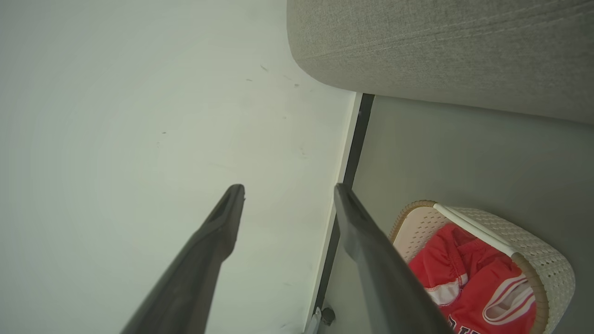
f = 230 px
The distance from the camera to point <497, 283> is 33 cm.
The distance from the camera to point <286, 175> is 71 cm.
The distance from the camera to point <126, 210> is 62 cm.
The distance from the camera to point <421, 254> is 44 cm.
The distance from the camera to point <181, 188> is 64 cm.
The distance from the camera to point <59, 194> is 55 cm.
